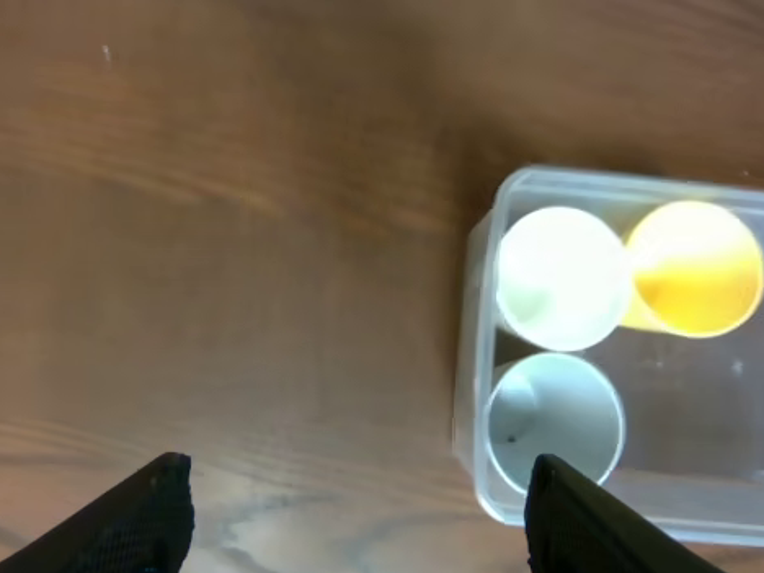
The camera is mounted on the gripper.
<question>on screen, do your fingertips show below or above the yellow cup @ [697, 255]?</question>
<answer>Below</answer>
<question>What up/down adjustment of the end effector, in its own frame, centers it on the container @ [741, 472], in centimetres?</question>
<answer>20.4 cm down</answer>
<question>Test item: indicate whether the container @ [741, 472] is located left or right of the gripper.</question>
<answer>Right</answer>
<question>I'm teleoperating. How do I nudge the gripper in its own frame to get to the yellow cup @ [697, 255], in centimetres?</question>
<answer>20.5 cm right / 4.4 cm down / 21.9 cm forward</answer>
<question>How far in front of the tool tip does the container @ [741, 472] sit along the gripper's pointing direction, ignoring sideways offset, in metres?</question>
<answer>Roughly 0.208 m</answer>
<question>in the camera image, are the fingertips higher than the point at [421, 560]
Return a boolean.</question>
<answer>True</answer>
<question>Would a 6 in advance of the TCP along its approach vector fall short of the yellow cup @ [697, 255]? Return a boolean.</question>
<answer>True</answer>
